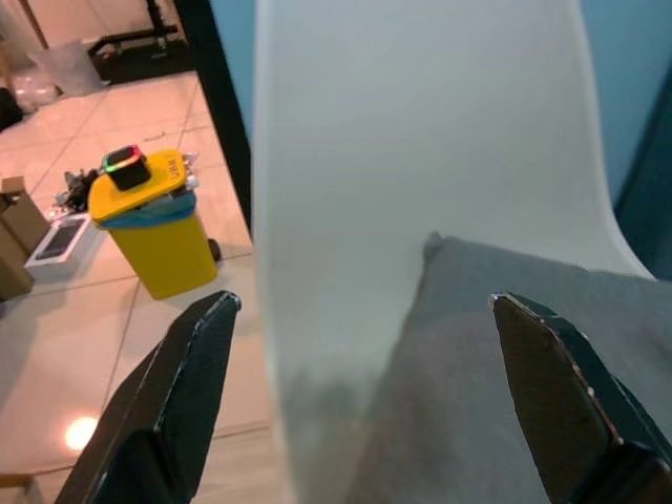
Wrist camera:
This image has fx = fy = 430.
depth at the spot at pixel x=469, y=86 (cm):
34.0
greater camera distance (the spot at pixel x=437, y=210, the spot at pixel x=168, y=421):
spot at pixel x=437, y=210
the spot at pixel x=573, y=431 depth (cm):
7.5
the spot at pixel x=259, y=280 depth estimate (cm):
35.6
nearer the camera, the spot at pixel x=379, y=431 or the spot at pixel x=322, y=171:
spot at pixel x=379, y=431
